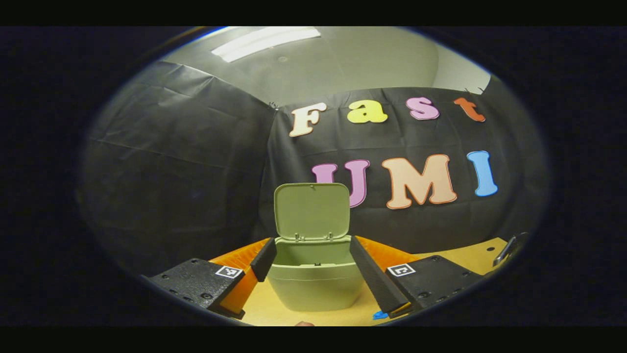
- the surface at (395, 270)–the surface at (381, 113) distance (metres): 0.910
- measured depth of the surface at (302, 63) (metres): 1.065
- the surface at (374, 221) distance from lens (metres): 0.696
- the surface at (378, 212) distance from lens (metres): 0.684
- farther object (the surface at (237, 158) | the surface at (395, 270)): surface at (237, 158)
